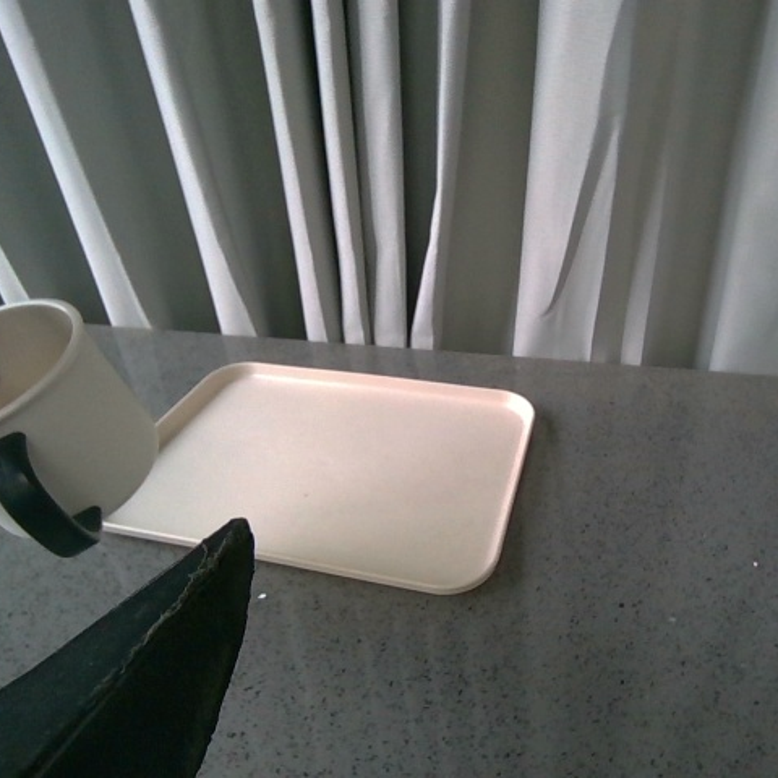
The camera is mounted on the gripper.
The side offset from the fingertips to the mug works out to 189 mm to the left.
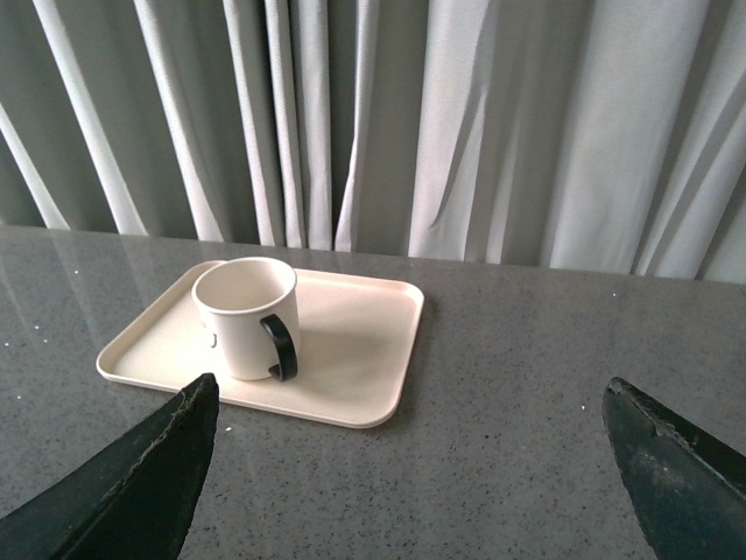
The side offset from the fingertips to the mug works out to 136 mm to the left.
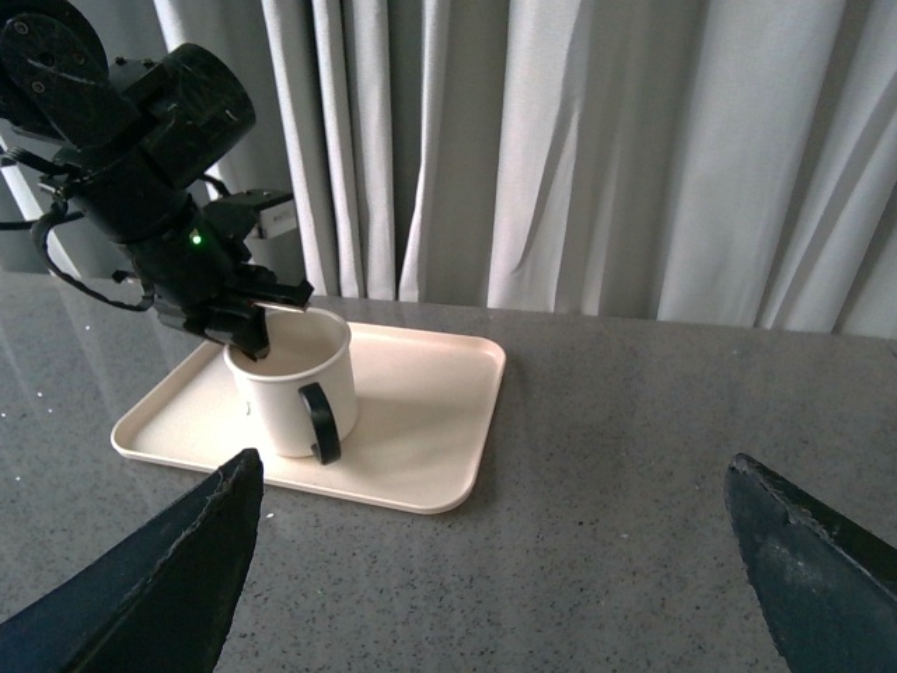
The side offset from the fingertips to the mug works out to 113 mm to the left.
